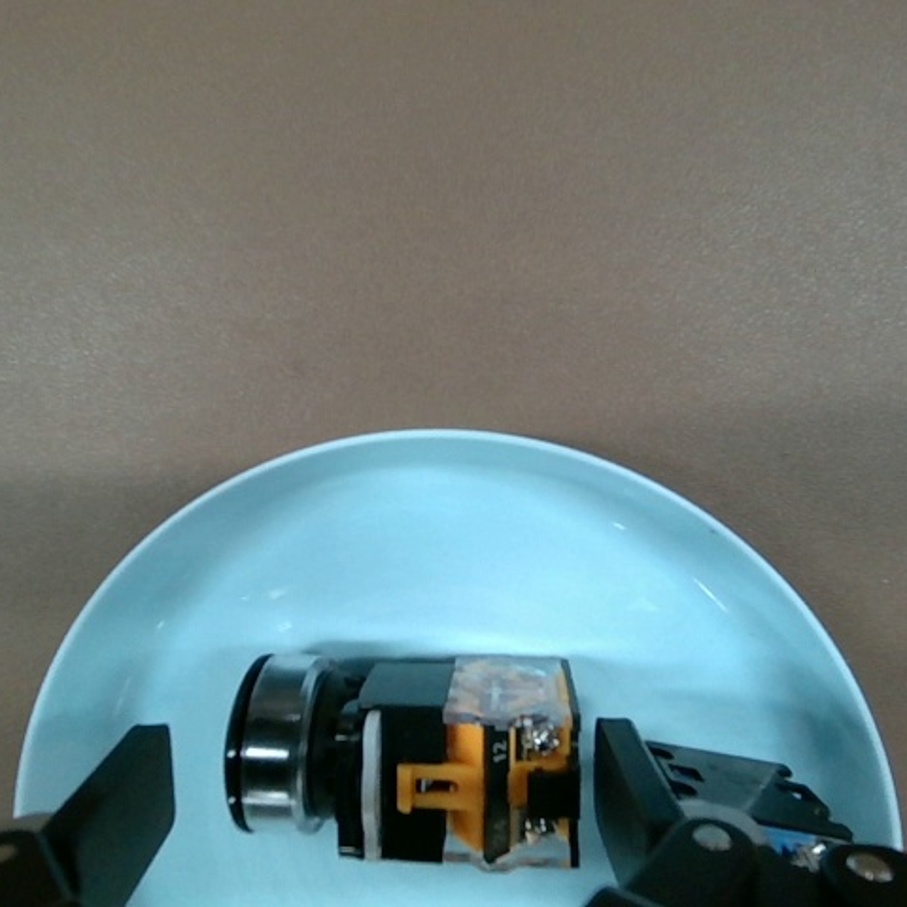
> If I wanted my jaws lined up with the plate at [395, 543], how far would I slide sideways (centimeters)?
0.2 cm right
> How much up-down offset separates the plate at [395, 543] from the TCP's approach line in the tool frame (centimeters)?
4.4 cm up
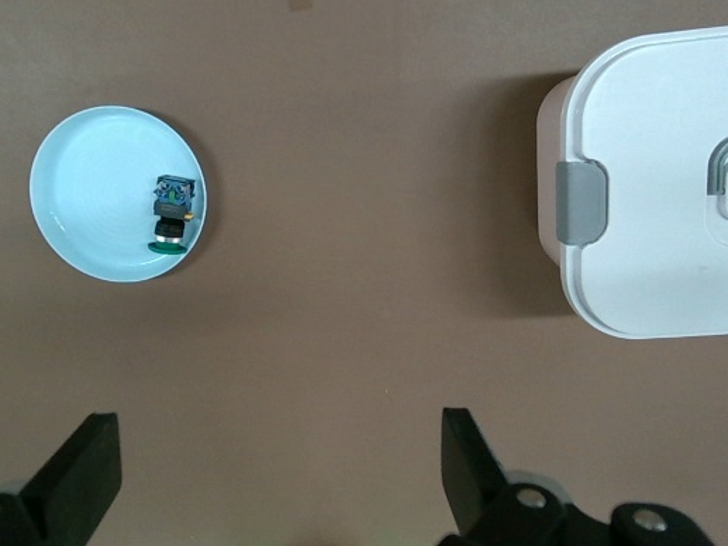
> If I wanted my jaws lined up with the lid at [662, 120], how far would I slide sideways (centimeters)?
26.4 cm right
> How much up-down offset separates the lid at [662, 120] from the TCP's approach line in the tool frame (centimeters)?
11.1 cm up
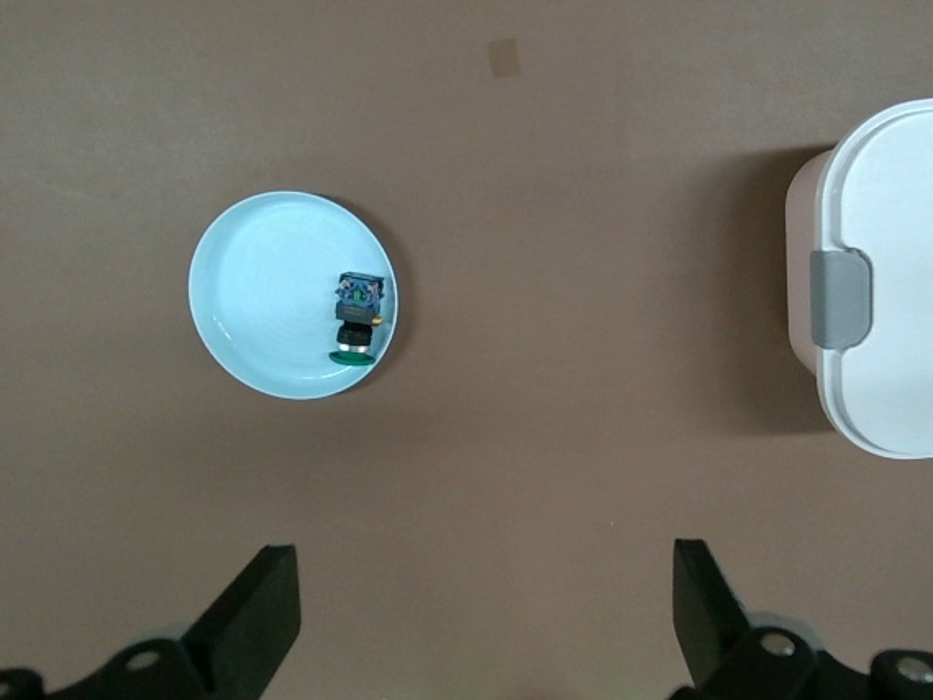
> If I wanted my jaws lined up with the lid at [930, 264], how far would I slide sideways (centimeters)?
26.5 cm right
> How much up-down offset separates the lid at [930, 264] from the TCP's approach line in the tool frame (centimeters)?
7.2 cm up
